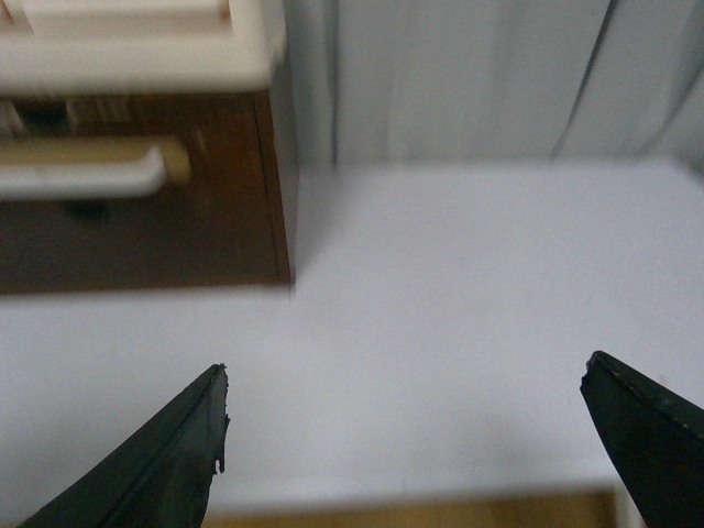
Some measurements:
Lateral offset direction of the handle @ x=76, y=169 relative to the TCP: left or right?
left
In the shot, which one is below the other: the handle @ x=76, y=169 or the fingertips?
the fingertips
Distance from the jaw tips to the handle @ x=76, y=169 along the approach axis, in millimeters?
251 millimeters
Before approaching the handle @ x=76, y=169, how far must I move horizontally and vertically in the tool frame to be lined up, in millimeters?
left: 221 millimeters and down: 31 millimeters
